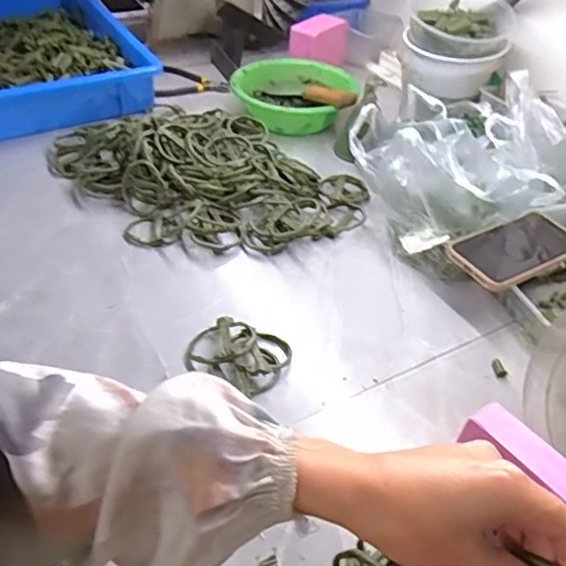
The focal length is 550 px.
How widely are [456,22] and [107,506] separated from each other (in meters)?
0.879

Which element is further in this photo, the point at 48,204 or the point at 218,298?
the point at 48,204

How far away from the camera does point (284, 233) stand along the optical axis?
0.671 meters

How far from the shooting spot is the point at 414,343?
584mm

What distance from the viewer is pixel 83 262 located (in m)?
0.643

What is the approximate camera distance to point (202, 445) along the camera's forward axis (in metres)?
0.268

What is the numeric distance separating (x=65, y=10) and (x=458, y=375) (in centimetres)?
112.8

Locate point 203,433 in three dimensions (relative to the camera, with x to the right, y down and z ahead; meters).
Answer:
(-0.039, 0.075, 0.272)

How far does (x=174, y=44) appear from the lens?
3.704ft

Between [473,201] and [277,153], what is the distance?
0.306 metres

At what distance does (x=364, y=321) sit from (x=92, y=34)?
834mm

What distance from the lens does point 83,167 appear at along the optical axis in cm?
78.3

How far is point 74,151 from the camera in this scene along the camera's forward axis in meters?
0.810

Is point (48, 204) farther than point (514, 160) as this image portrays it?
Yes

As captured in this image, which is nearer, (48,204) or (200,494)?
(200,494)

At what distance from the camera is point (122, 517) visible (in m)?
0.277

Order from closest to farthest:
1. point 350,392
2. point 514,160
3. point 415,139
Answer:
point 350,392, point 415,139, point 514,160

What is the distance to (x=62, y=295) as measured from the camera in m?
0.602

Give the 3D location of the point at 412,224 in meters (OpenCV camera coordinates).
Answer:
(0.156, -0.070, 0.674)

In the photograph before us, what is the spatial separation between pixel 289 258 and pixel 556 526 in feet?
1.447

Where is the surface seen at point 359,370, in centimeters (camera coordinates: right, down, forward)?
(7.7, 8.8, 55.0)

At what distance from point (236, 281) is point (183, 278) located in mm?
63

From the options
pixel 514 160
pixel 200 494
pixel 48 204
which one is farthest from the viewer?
pixel 48 204
